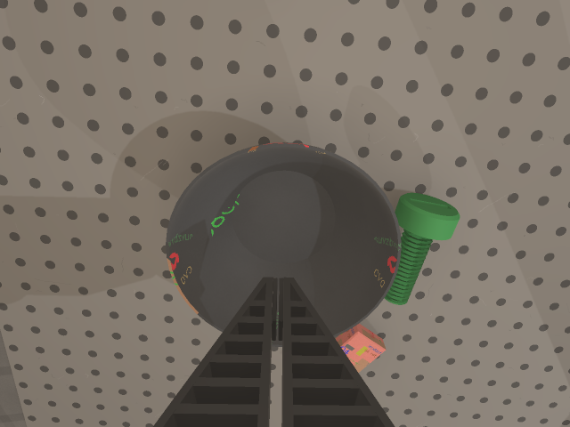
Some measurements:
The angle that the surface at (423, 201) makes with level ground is 90°.
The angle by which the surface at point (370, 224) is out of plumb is 31°.
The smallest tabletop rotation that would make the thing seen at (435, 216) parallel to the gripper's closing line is 80°.
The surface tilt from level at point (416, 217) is 41°.
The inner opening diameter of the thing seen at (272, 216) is 10 cm.
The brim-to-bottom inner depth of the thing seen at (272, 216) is 4 cm.
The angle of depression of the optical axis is 65°.
